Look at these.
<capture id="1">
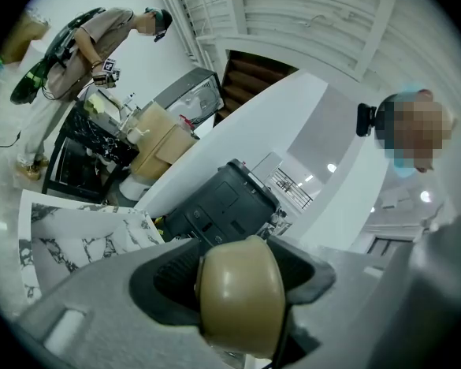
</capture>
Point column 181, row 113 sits 1305 mm from the camera.
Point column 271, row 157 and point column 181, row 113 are 1715 mm apart.
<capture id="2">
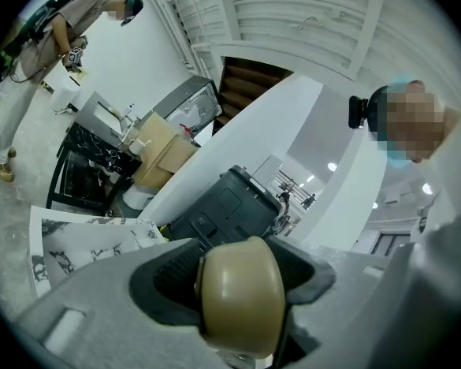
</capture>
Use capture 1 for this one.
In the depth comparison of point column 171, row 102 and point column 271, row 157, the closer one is point column 171, row 102.
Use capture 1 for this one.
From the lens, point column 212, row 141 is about 840 mm away.
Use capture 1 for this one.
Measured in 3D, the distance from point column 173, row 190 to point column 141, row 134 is 490 mm.
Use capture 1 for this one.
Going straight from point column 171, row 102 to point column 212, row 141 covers 926 mm.
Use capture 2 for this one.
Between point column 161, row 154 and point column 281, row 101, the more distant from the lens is point column 281, row 101.
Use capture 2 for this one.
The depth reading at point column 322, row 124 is 2580 mm.
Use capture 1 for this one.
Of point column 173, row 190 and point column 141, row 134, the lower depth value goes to point column 141, row 134.
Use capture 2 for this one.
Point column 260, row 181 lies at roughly 2161 mm from the camera.
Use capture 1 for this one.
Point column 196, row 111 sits 1436 mm from the camera.
